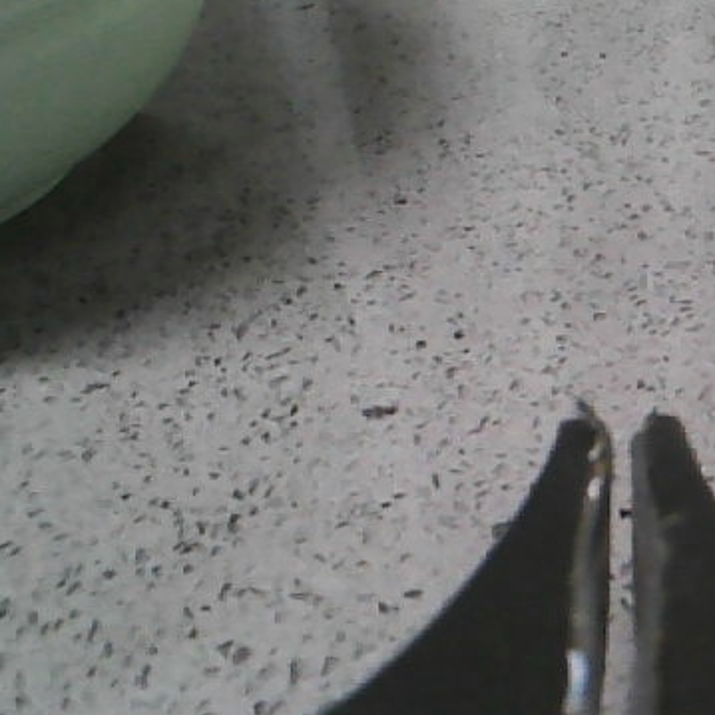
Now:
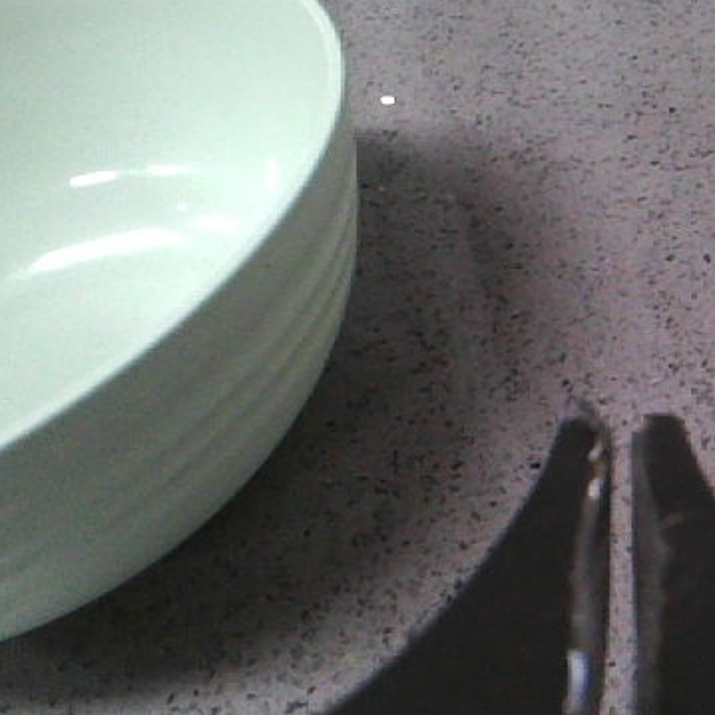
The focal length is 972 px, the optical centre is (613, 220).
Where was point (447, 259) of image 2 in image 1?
[327, 50]
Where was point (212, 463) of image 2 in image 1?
[13, 58]
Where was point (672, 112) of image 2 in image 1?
out of view
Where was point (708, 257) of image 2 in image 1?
[604, 54]
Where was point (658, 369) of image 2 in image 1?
[542, 132]
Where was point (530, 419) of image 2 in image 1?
[400, 167]
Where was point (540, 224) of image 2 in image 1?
[431, 28]
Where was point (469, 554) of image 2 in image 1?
[317, 266]
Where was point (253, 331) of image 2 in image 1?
out of view
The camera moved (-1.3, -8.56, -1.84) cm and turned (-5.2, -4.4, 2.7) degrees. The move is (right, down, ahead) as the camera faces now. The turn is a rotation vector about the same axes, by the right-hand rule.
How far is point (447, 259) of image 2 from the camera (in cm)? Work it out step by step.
Match in image 1: (327, 50)
Lens distortion: small
With the camera's turn undone = (327, 50) rotated by (5.2, 4.4, -2.7) degrees = (392, -26)
Shift in y = -26 - 259 = -285 px
Pixels from centre = -26 - 220 = -246 px
Depth = (focal length * move down - pixels from centre * move ahead) / shift = (972 * (-8.56) - (-246) * (-1.84)) / (-285) = (-8320.32 - 452.64) / (-285) = -8772.96 / (-285) = 30.8 cm
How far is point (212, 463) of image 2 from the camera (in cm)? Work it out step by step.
Match in image 1: (13, 58)
Lens distortion: too large to triangulate
Estimated depth: about 19.0 cm
